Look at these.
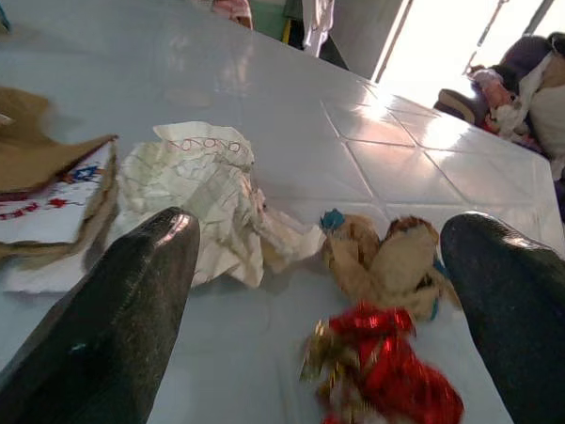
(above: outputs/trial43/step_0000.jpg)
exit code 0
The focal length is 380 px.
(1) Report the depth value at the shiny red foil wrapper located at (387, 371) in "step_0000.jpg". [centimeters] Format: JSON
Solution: {"estimate_cm": 13.9}
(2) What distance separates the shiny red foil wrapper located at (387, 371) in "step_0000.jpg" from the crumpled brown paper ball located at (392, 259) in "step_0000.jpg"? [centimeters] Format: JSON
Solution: {"estimate_cm": 7.3}
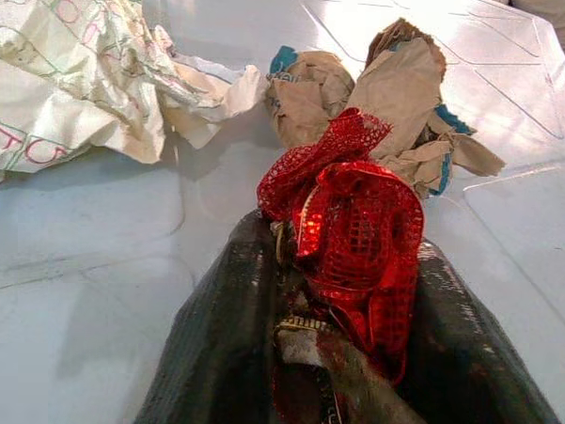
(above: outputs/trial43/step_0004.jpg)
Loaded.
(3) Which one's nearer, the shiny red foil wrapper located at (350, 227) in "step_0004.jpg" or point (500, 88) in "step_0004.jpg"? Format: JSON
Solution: {"estimate": "shiny red foil wrapper located at (350, 227) in \"step_0004.jpg\""}
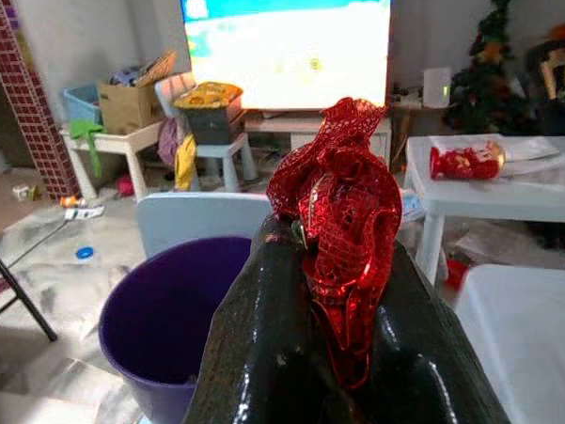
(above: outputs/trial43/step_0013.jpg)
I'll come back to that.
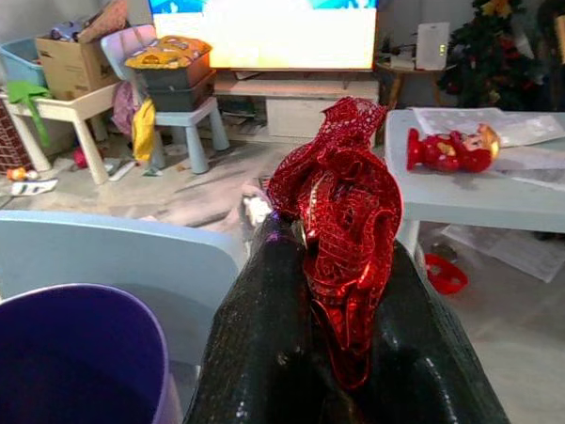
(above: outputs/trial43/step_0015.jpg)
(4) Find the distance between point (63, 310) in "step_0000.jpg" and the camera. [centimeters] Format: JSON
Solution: {"estimate_cm": 6.3}
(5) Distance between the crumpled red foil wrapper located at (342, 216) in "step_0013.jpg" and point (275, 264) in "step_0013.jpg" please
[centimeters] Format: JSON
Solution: {"estimate_cm": 1.4}
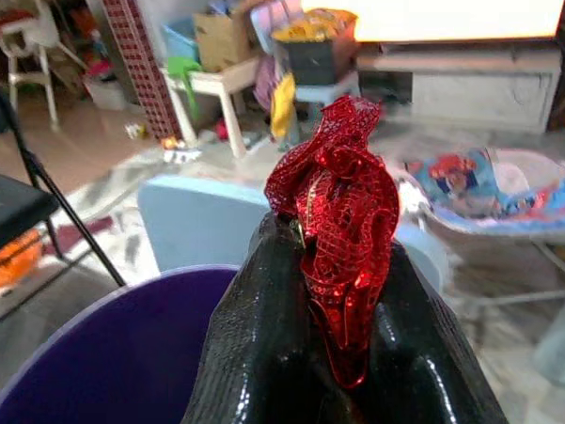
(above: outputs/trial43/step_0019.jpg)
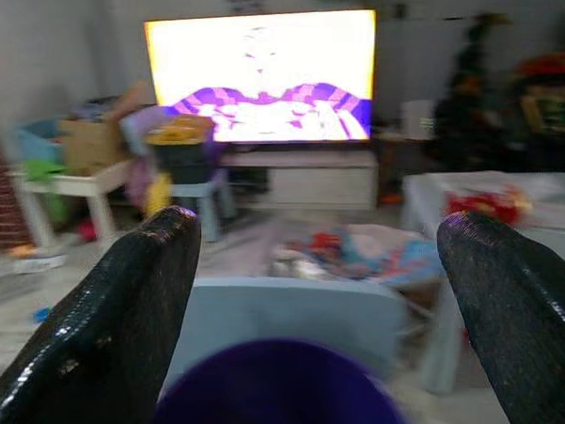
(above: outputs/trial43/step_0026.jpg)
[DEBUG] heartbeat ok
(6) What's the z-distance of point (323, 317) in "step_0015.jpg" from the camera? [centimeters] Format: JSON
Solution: {"estimate_cm": 6.3}
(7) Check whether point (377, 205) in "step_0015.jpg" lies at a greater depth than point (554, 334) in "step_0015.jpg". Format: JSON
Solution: {"estimate": false}
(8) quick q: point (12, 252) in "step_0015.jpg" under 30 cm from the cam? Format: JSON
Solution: {"estimate": false}
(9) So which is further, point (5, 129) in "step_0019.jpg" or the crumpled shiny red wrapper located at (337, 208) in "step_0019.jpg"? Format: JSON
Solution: {"estimate": "point (5, 129) in \"step_0019.jpg\""}
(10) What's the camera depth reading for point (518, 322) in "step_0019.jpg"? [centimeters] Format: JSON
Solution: {"estimate_cm": 91.7}
